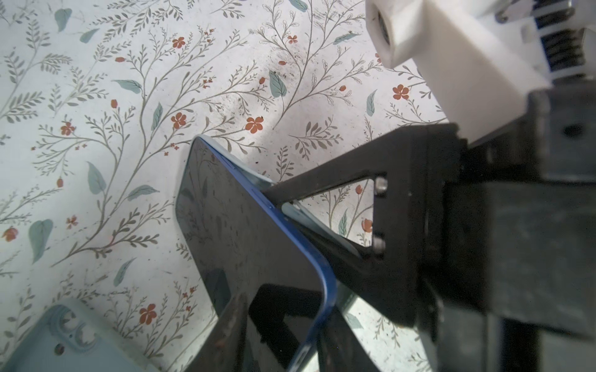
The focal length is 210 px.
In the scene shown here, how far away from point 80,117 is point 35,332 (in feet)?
0.584

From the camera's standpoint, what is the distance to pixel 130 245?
7.13 inches

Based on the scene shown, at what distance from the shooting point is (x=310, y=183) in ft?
0.320

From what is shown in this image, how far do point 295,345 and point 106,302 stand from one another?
6.89 inches

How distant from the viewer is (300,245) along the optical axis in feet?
0.270

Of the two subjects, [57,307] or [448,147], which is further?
[57,307]

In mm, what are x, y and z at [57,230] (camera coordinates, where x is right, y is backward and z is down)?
(-194, -182, 37)

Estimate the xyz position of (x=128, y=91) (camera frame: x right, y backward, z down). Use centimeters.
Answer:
(-15.7, -21.6, -9.0)

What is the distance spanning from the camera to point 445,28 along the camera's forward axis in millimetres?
76

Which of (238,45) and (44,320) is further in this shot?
(238,45)

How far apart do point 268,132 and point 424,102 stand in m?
0.174

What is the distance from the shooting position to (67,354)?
16.0 cm

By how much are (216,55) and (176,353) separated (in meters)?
0.267

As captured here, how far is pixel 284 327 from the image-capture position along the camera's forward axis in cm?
8.6

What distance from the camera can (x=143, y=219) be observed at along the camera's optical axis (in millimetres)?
187

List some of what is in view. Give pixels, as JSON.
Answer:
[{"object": "phone", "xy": [245, 232]}]

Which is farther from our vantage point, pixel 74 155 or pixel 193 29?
pixel 193 29

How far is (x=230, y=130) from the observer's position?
0.210 metres
